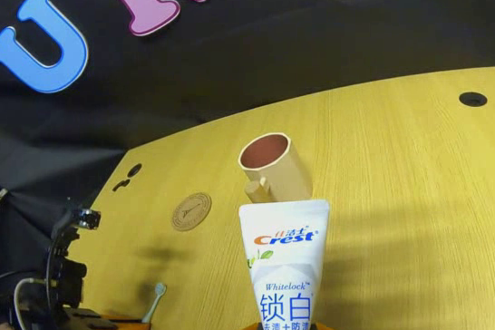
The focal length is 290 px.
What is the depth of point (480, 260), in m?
0.263
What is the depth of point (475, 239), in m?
0.282
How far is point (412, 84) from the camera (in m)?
0.538
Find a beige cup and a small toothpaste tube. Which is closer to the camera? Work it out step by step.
Beige cup: pixel (276, 172), depth ≈ 37.5 cm
Small toothpaste tube: pixel (285, 227), depth ≈ 15.1 cm
Depths: 15.1 < 37.5
Answer: small toothpaste tube
